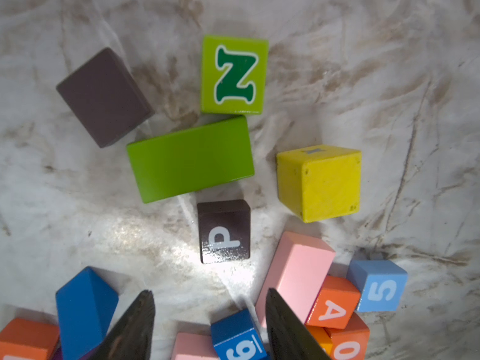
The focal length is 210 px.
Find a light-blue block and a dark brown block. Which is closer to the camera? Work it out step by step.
Light-blue block: pixel (378, 277), depth: about 13.4 cm
Dark brown block: pixel (99, 91), depth: about 9.0 cm
Comparison: 9.0 < 13.4
Closer: dark brown block
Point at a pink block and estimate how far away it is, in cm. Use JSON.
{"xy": [302, 259], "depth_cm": 12.5}
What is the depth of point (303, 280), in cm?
12.9
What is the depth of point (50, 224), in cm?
12.0
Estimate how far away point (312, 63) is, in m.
0.110
